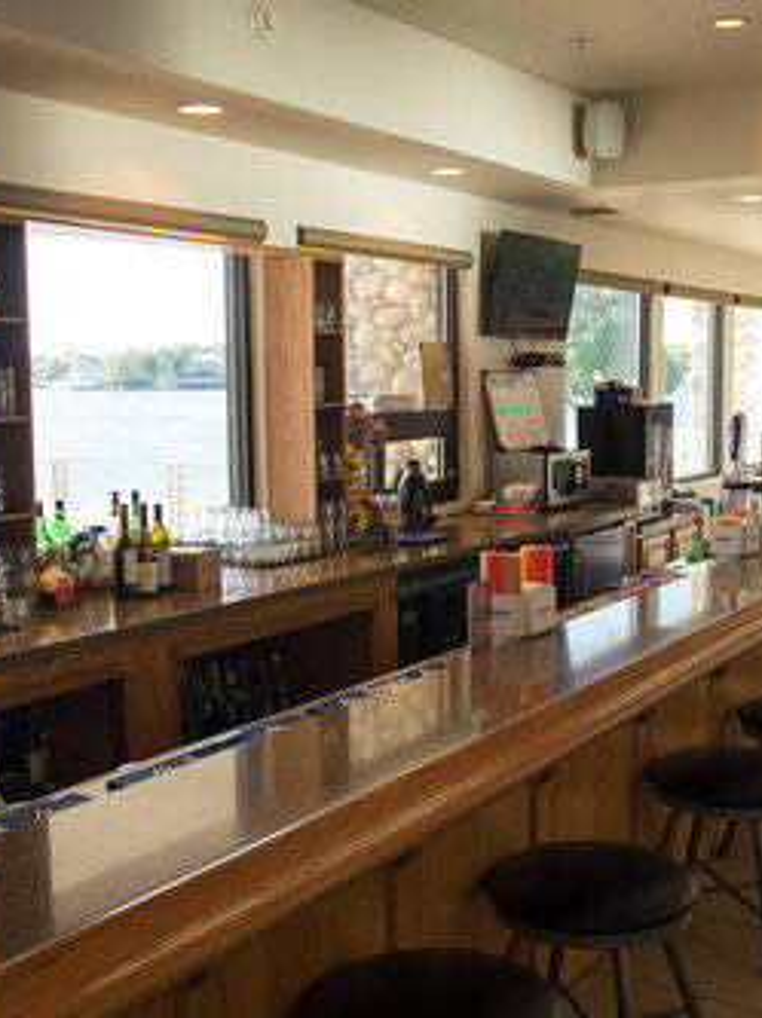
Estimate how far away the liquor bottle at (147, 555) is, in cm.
419.1
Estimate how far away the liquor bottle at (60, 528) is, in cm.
431.6
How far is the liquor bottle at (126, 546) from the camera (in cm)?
415.2
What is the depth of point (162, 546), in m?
4.29
